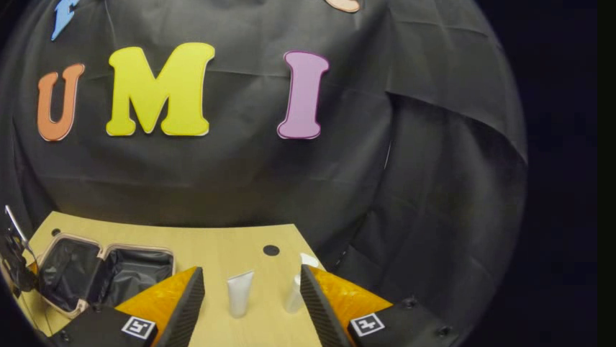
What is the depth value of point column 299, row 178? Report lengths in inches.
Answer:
34.3
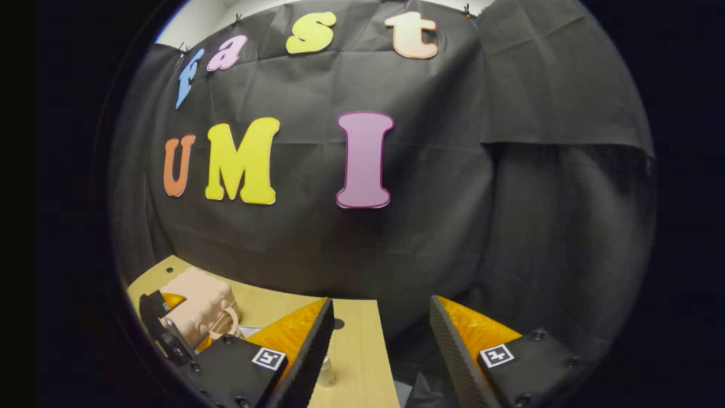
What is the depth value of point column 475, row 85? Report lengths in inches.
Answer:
28.2
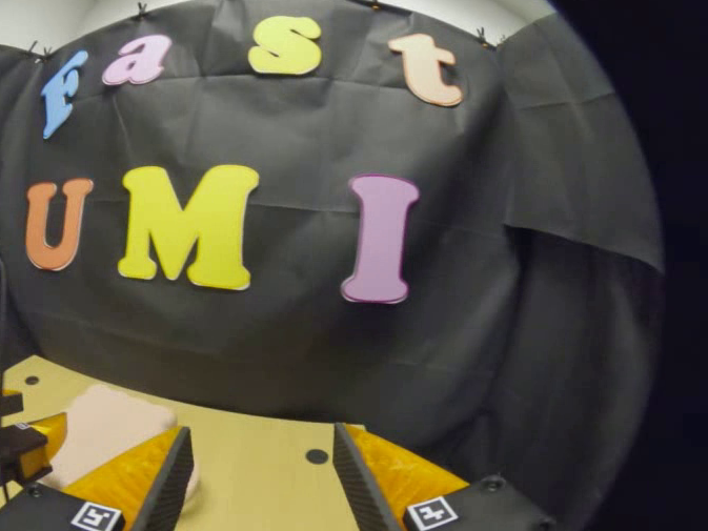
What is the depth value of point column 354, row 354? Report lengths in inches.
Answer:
31.6
